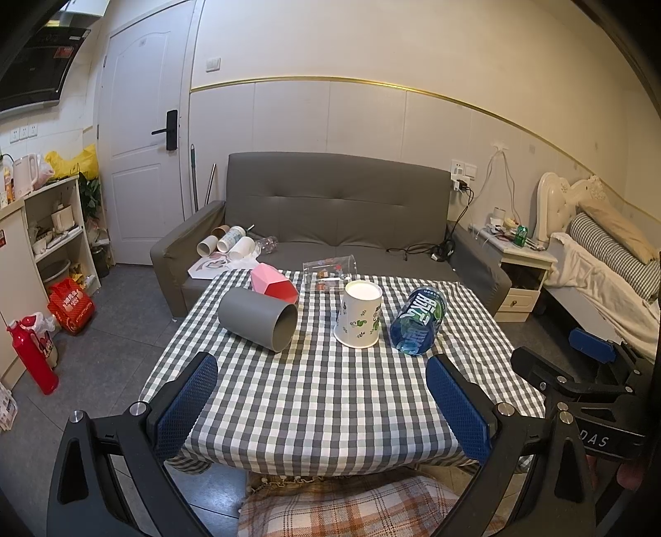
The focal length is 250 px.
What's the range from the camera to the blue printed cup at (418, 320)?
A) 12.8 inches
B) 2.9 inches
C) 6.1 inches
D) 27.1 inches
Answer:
A) 12.8 inches
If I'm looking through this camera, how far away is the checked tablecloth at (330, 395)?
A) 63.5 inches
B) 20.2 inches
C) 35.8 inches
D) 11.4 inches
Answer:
D) 11.4 inches
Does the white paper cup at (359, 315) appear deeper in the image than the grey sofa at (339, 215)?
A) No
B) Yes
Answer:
A) No
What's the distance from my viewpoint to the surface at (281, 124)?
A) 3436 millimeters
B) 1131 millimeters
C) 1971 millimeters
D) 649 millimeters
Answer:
B) 1131 millimeters
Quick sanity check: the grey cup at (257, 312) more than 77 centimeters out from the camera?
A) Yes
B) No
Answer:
B) No
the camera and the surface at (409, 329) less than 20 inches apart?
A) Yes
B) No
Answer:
A) Yes
